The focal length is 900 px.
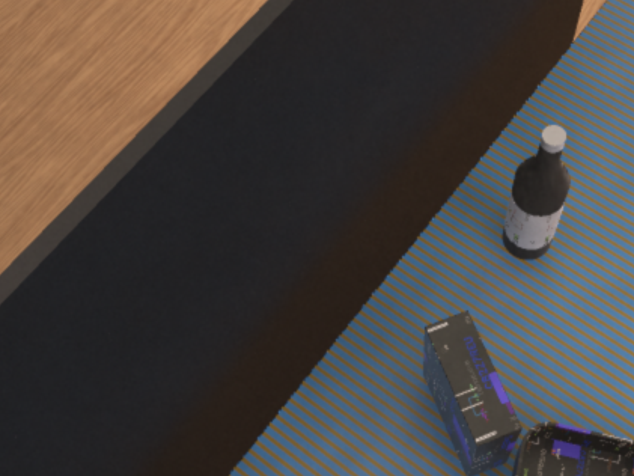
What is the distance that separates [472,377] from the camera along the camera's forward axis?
1075 millimetres

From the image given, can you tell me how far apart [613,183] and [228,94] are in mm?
778

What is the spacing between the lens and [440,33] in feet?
3.98

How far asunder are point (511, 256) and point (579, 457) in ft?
1.04

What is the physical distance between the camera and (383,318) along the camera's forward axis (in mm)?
1341

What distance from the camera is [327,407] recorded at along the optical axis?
1.29m

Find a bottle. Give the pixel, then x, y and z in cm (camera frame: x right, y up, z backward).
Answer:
(536, 198), at (29.4, 5.3, -118.5)

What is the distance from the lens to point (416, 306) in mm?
1344

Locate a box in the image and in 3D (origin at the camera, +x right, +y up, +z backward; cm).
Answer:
(469,395), at (18.2, -18.9, -106.6)

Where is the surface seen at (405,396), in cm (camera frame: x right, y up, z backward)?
(12.8, -22.9, -128.7)

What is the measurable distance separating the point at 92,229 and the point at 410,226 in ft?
2.96

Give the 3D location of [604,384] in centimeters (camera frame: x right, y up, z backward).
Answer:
(41.3, -21.1, -126.5)

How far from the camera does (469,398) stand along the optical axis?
106.4 centimetres

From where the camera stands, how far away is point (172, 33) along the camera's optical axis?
2.63 meters

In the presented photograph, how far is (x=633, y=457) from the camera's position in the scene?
1209mm
